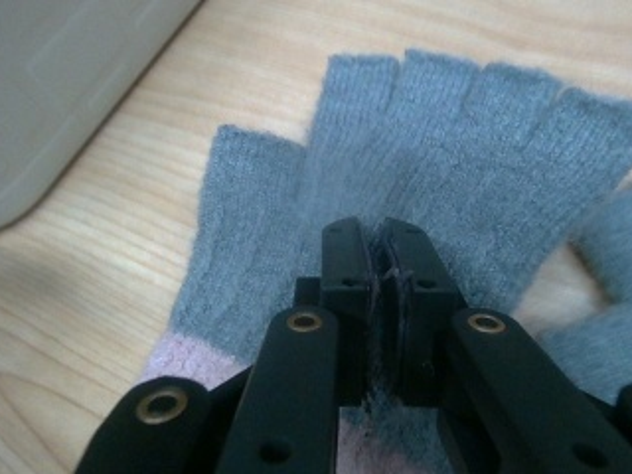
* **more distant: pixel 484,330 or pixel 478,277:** pixel 478,277
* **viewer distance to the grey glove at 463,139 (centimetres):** 10.9
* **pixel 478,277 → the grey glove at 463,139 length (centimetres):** 3.6
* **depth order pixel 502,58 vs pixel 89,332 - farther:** pixel 502,58
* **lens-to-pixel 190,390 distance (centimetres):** 5.7
